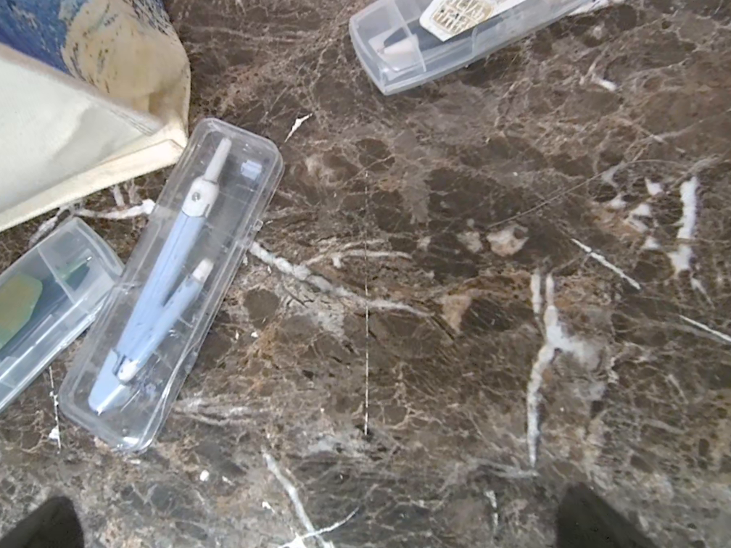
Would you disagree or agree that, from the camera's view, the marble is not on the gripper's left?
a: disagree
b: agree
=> b
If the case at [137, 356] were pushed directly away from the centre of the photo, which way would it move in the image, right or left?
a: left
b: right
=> a
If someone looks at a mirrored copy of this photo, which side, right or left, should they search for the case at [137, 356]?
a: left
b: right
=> b
